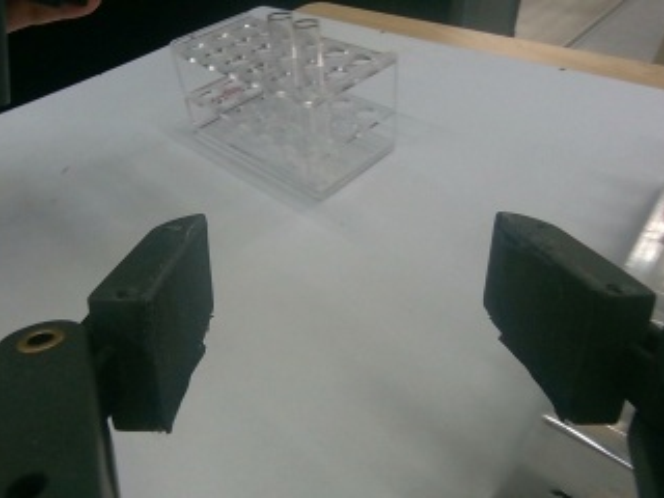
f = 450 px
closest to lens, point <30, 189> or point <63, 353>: point <63, 353>
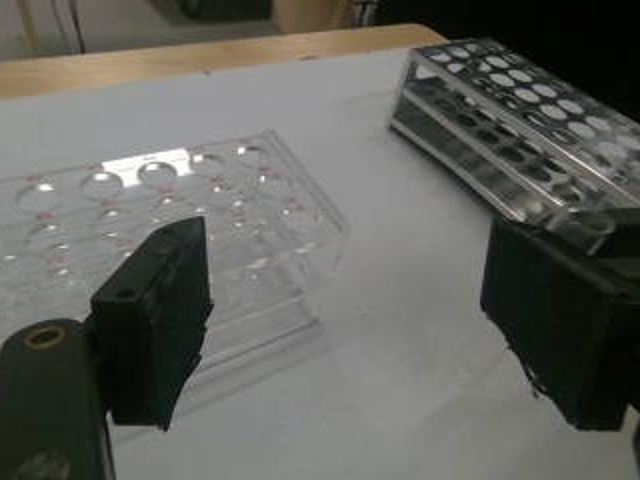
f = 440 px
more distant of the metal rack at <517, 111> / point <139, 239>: metal rack at <517, 111>
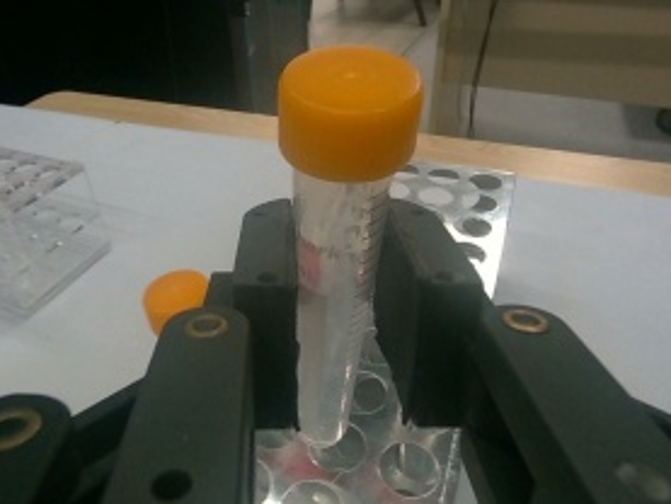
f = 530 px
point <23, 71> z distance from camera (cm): 102
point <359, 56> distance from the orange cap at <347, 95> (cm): 1
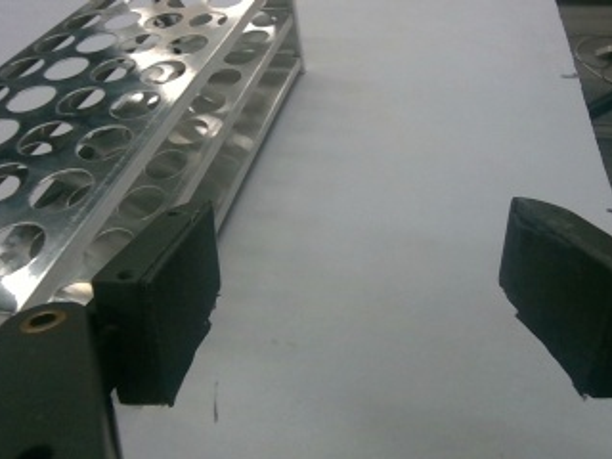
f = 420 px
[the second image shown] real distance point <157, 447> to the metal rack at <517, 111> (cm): 30
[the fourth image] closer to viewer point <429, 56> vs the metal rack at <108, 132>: metal rack at <108, 132>
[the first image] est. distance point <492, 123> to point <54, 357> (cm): 36
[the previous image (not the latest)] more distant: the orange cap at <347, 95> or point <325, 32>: point <325, 32>
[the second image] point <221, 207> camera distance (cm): 19
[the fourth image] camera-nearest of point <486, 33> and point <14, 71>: point <14, 71>
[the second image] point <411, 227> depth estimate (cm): 31
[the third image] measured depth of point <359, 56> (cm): 7
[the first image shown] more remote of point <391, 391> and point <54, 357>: point <391, 391>
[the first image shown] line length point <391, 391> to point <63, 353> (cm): 16
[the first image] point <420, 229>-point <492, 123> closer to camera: point <420, 229>
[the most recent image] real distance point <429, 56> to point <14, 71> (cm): 25
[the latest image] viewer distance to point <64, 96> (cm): 17
